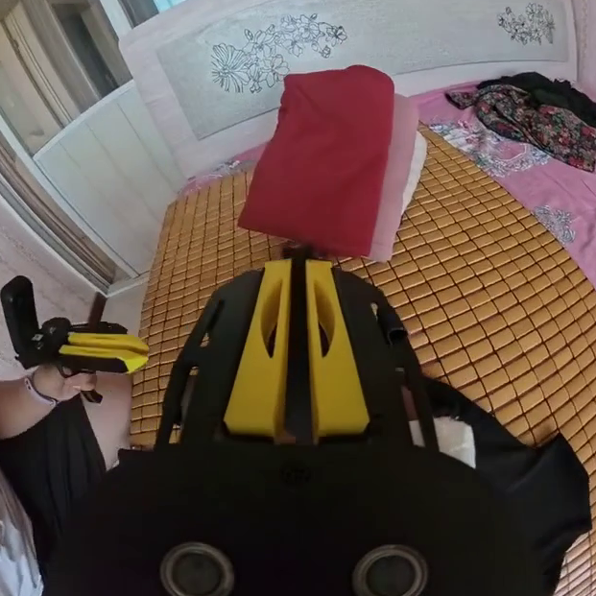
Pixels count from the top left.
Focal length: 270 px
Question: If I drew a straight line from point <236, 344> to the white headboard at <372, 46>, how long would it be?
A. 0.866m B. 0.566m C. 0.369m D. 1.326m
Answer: A

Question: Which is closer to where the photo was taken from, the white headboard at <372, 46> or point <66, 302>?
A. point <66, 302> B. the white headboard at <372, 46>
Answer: B

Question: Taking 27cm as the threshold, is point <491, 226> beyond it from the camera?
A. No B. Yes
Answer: B

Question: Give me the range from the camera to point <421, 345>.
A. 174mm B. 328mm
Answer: B

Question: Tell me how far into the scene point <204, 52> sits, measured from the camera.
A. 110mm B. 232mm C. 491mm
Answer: C

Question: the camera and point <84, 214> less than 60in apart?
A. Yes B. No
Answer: A

